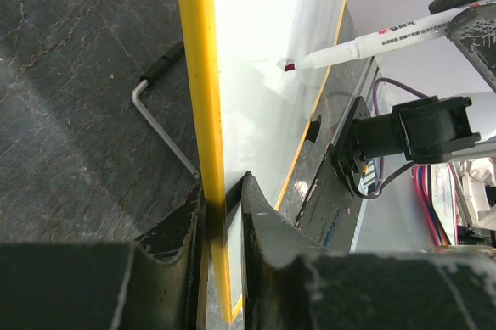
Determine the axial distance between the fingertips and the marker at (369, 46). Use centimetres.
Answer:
About 4.9cm.
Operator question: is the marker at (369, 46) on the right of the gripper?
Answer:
Yes.
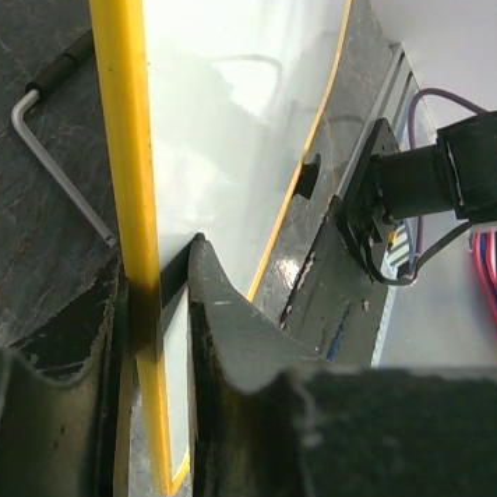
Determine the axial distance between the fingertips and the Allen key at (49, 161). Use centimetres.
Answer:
About 8.2cm.
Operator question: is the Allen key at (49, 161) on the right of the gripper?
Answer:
No.
